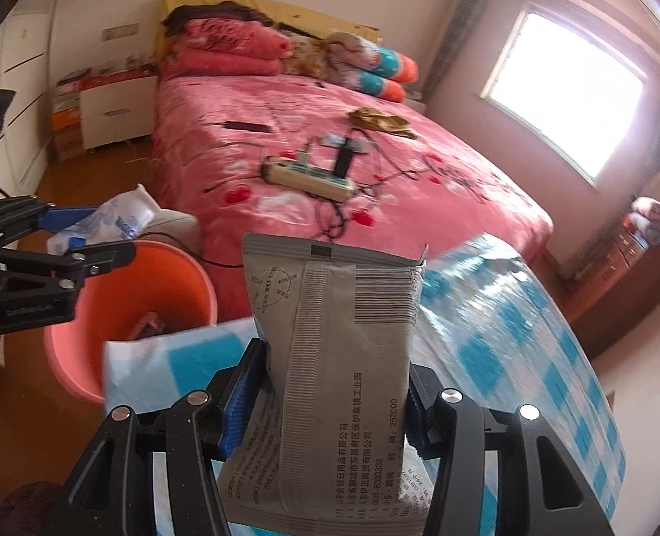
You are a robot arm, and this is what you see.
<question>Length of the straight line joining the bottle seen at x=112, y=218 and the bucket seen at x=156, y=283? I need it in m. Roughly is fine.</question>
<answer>0.23 meters.</answer>
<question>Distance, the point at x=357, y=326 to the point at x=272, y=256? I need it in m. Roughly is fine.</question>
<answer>0.05 meters.</answer>
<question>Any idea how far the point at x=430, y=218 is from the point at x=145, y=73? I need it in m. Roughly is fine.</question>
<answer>1.74 meters.</answer>
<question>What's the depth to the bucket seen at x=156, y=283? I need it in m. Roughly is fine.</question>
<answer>0.34 meters.</answer>
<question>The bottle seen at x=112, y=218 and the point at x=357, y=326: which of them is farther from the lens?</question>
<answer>The bottle seen at x=112, y=218.</answer>
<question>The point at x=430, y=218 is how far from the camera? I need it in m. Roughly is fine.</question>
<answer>0.60 meters.</answer>
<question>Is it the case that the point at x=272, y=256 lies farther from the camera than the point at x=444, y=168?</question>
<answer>Nope.</answer>
